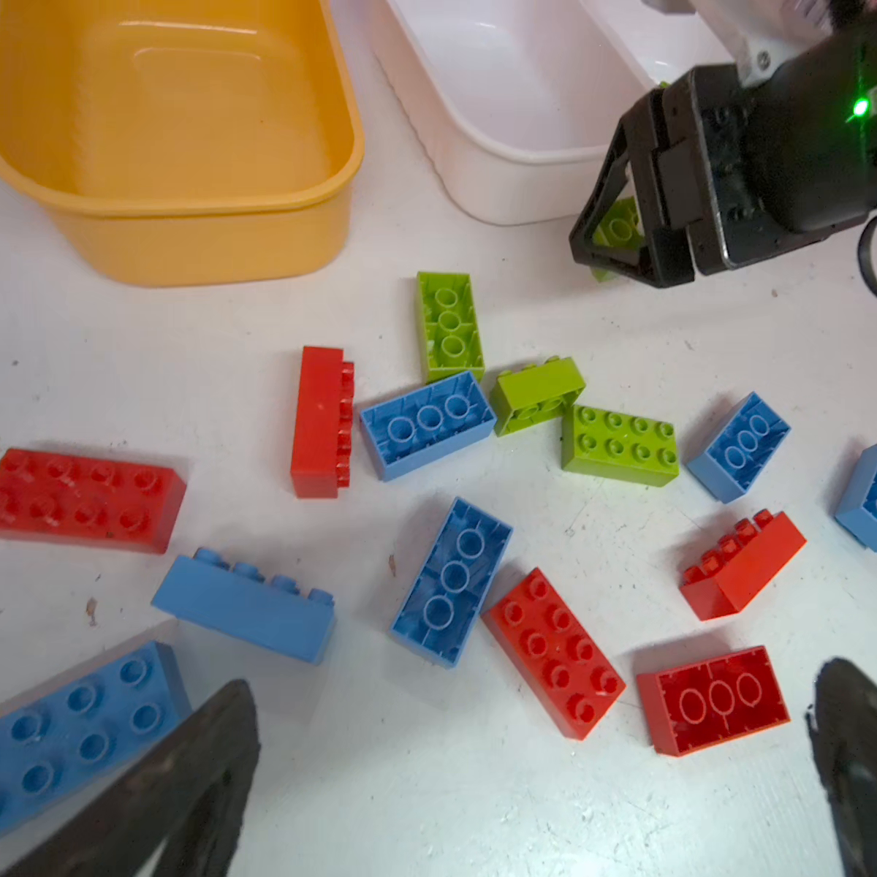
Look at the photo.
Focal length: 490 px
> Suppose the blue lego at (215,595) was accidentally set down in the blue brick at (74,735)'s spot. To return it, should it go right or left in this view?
right
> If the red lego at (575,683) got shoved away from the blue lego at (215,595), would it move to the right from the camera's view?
yes
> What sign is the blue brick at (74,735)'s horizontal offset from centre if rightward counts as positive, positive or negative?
negative
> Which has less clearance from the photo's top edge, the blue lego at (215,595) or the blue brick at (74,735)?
the blue lego
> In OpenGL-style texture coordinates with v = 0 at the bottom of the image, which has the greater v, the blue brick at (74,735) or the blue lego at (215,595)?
the blue lego
